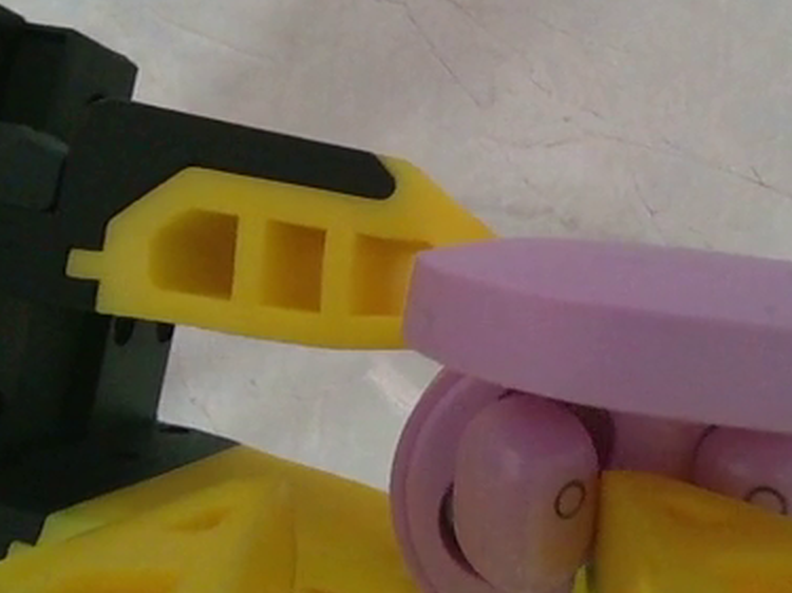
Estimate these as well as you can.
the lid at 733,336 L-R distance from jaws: Right by 0.021 m.
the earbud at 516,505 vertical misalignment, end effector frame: Up by 0.006 m.
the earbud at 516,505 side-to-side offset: Right by 0.008 m.
